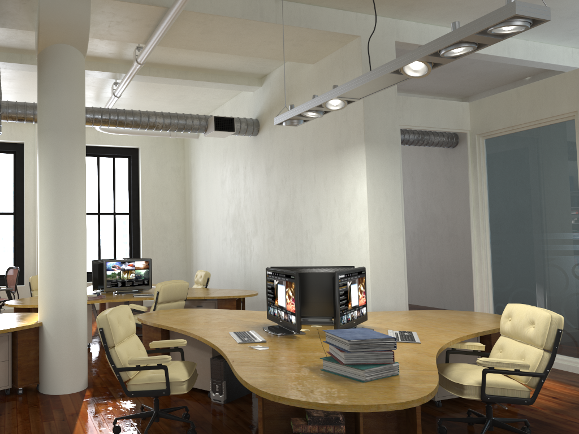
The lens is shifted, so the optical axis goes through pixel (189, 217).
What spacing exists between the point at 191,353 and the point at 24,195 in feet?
25.7

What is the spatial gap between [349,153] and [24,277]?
8.05m

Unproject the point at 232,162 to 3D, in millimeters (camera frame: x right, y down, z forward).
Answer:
(862, -1100, 10107)

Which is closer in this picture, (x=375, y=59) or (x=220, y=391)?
(x=220, y=391)

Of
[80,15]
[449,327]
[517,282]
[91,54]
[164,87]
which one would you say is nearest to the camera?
[449,327]

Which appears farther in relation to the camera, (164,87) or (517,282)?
(164,87)

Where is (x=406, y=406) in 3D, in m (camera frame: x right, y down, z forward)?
(1.08, 0.94, 2.49)

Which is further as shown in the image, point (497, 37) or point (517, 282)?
point (517, 282)

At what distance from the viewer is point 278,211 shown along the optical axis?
27.4ft

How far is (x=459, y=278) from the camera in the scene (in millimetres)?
10545

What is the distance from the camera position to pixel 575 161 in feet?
18.7

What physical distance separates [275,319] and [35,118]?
506 centimetres

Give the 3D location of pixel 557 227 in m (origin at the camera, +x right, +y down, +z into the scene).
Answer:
(4.33, 0.12, 5.90)

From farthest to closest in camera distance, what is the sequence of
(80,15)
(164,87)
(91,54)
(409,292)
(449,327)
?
(409,292) → (164,87) → (91,54) → (80,15) → (449,327)

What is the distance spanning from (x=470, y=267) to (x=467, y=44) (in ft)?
26.7

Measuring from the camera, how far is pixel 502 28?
10.5 ft

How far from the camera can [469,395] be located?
11.7 ft

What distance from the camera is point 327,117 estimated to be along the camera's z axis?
23.2ft

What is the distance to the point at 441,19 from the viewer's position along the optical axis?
6640mm

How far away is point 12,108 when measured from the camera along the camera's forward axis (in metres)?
7.59

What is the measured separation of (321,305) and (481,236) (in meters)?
3.35

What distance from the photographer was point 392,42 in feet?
21.5

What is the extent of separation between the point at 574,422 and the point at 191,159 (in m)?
9.35
